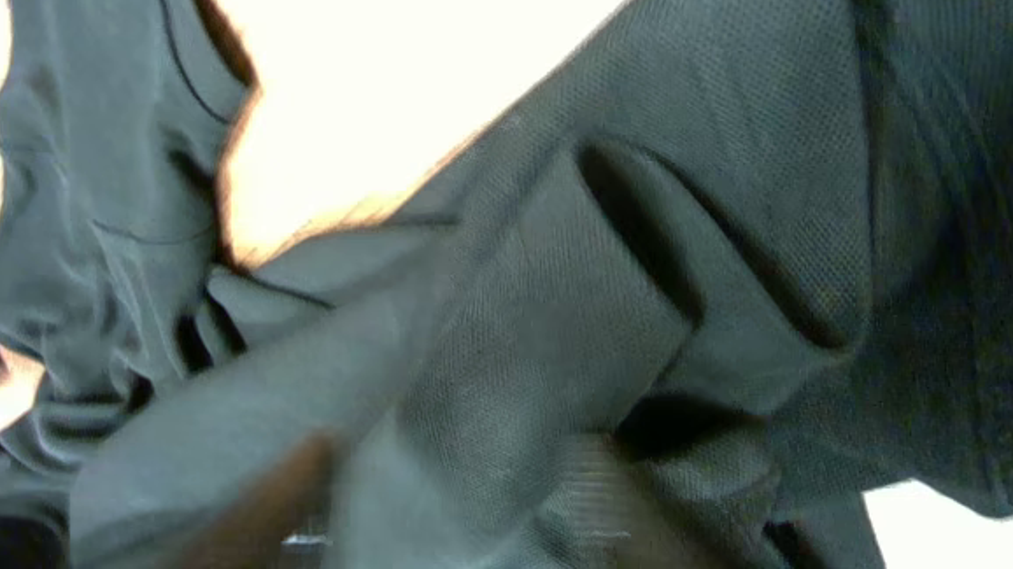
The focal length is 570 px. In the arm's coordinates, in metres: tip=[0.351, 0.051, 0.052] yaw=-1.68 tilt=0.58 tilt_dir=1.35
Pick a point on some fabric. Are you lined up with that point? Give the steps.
Fabric: pixel (605, 289)
Spot straight below the gripper: (524, 389)
Offset right in the picture ~ 0.012 m
Offset up in the picture ~ 0.021 m
Picture right, in the arm's axes = (cos(yaw), sin(yaw)) = (cos(-1.68), sin(-1.68)) = (-0.109, -0.994)
Picture up, in the arm's axes = (-sin(yaw), cos(yaw)) = (0.994, -0.109)
Move = offset right * picture right + offset up * picture up = 0.012 * (-0.109, -0.994) + 0.021 * (0.994, -0.109) = (0.020, -0.014) m
Goal = tip + move = (0.351, 0.051) + (0.020, -0.014) = (0.371, 0.037) m
Distance to move = sqrt(0.020**2 + (-0.014)**2) = 0.024 m
Lined up (within 0.02 m)? 0.024 >= 0.02, so no
